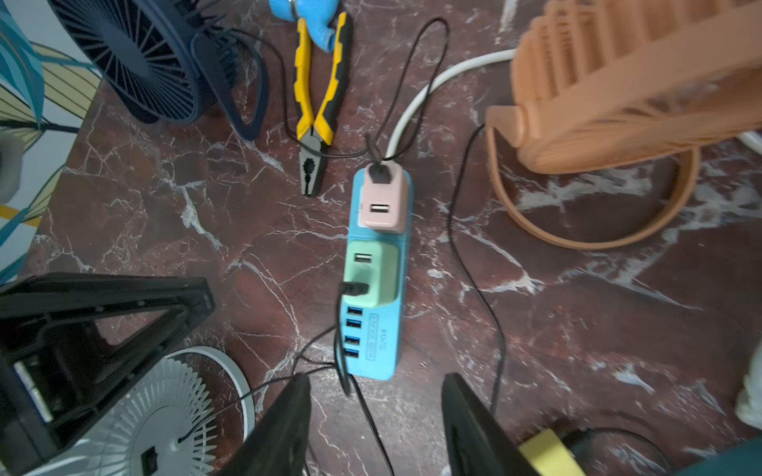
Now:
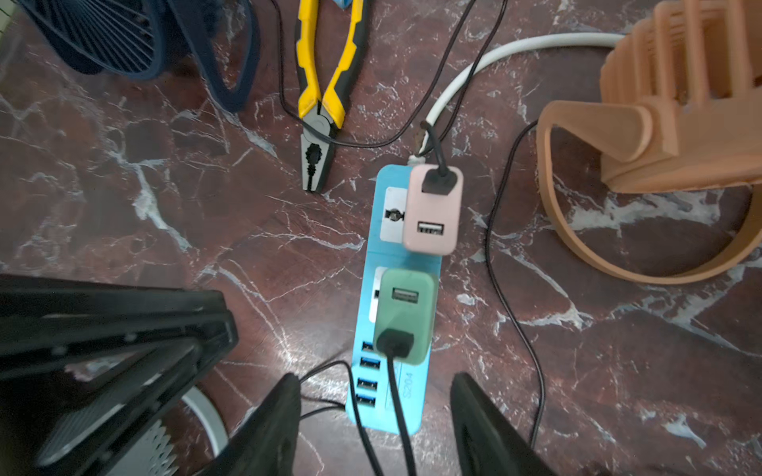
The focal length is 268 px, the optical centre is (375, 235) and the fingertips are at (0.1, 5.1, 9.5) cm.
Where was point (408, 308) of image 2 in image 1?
[364, 266]
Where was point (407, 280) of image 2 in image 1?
[364, 247]
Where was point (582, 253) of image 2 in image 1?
[528, 228]
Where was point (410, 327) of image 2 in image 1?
[365, 280]
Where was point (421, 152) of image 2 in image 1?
[389, 156]
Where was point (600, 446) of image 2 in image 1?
[556, 394]
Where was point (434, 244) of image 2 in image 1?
[383, 221]
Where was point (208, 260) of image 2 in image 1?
[235, 255]
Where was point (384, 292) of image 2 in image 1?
[350, 259]
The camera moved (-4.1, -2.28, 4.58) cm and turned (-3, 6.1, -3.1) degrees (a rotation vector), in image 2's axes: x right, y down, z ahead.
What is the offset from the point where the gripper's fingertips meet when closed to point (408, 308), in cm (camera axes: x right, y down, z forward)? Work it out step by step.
Match in image 1: (364, 266)
Lens distortion: small
Corrected for the turn = (364, 266) rotated by (3, -6.1, 3.1) degrees = (334, 251)
Parallax in x = 334 − 408 = -74 px
Pixels from centre = 334 − 375 = -41 px
Depth = (focal length × move right − pixels from centre × move ahead) / parallax = (268 × (-4.1) − (-41) × 4.58) / (-74) = (-1098.8 − (-187.78)) / (-74) = -911.02 / (-74) = 12.3 cm
Right of the camera ≈ 1.5 cm
Down from the camera ≈ 3.1 cm
Offset = (right, down, depth) − fingertips = (1.5, 3.1, 12.3) − (0.1, 5.1, 9.5) = (1.4, -2.0, 2.8) cm
Is that point where the fingertips would close? no
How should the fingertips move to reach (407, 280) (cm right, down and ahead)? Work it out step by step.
Match in image 1: (364, 247)
Lens distortion: small
Corrected for the turn = (364, 247) rotated by (3, -6.1, 3.1) degrees = (335, 232)
Parallax in x = 335 − 407 = -72 px
Pixels from centre = 335 − 375 = -40 px
Depth = (focal length × move right − pixels from centre × move ahead) / parallax = (268 × (-4.1) − (-40) × 4.58) / (-72) = (-1098.8 − (-183.2)) / (-72) = -915.6 / (-72) = 12.7 cm
Right of the camera = (x − centre x) × depth / focal length = (407 − 375) × 12.7 / 268 = 1.5 cm
Down from the camera = (y − centre y) × depth / focal length = (280 − 235) × 12.7 / 268 = 2.1 cm
Offset = (right, down, depth) − fingertips = (1.5, 2.1, 12.7) − (0.1, 5.1, 9.5) = (1.4, -3.0, 3.2) cm
Is that point where the fingertips would close? no
